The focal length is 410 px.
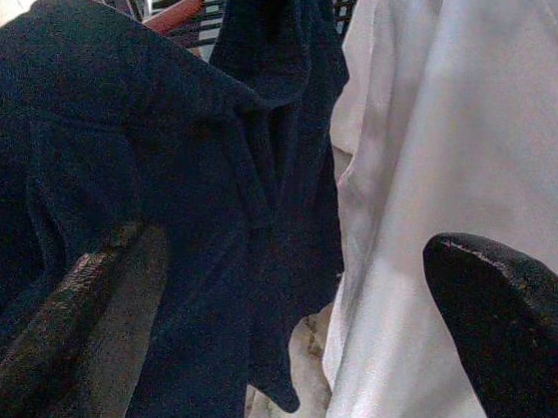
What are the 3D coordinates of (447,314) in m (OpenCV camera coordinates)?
(0.039, 0.025, 0.094)

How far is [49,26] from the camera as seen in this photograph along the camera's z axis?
0.305 ft

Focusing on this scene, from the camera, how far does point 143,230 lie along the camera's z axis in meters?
0.09

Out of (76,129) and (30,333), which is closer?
(30,333)

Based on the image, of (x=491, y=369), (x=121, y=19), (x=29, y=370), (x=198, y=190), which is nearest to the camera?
(x=29, y=370)

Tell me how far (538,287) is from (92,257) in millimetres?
79

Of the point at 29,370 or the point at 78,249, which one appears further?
the point at 78,249

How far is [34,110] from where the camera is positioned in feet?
0.30

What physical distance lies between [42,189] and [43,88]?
0.076ft

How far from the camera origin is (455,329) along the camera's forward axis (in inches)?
3.57

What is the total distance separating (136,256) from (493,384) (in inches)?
2.88

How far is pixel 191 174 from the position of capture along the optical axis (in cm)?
14.5

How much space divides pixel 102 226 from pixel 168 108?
0.04m

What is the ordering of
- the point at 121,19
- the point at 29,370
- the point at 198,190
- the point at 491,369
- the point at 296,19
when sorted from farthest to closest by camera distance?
the point at 296,19
the point at 198,190
the point at 121,19
the point at 491,369
the point at 29,370

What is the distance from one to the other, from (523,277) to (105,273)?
0.242ft

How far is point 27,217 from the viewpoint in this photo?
0.315 feet

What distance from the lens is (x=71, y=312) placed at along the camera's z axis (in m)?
0.06

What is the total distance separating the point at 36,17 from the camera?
9.3cm

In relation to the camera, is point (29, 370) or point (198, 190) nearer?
point (29, 370)

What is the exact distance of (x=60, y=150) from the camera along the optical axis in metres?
0.09

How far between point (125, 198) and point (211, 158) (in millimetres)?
50

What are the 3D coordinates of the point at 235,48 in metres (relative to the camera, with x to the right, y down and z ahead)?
(-0.022, -0.081, 0.207)

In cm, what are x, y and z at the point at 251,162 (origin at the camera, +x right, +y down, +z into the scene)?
(-1.2, -2.0, 17.1)
